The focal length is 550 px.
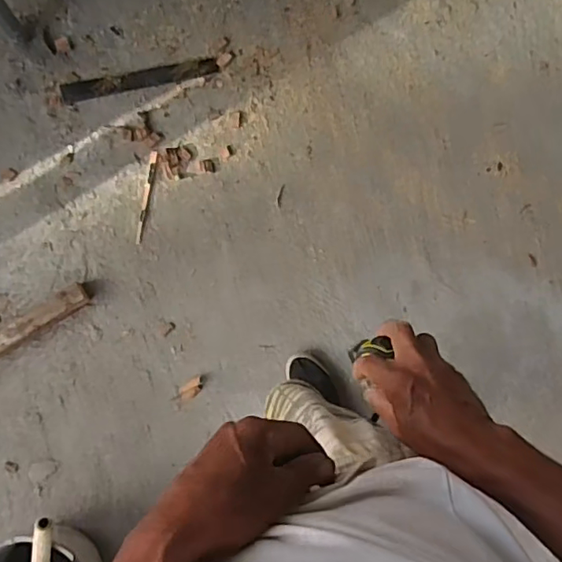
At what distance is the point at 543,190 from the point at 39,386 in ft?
4.347

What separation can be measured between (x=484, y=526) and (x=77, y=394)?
111.2 centimetres

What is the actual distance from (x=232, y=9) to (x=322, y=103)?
33.7cm

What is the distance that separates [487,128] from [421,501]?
4.044 ft

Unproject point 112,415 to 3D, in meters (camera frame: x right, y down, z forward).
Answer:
(-0.395, 0.314, 1.297)

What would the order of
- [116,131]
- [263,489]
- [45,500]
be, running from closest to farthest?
1. [263,489]
2. [45,500]
3. [116,131]

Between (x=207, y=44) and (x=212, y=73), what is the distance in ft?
0.251

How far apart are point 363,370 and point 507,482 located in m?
0.159

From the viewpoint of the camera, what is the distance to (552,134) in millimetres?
1417

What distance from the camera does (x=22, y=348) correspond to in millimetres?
1301

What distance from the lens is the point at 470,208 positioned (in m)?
1.403

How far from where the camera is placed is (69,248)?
4.399 feet

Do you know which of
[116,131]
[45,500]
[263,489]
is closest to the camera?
[263,489]

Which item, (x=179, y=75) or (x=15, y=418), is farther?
(x=179, y=75)

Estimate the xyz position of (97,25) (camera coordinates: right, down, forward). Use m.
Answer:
(-0.464, -0.647, 1.407)

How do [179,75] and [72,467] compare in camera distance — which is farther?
[179,75]

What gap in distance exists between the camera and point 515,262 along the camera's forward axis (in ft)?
4.552

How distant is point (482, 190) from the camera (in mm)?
1404

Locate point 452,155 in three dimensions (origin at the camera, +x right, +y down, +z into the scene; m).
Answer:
(0.437, -0.319, 1.411)

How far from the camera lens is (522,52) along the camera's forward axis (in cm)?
144.0

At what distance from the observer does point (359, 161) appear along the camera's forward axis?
141.0cm

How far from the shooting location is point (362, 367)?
1.753ft
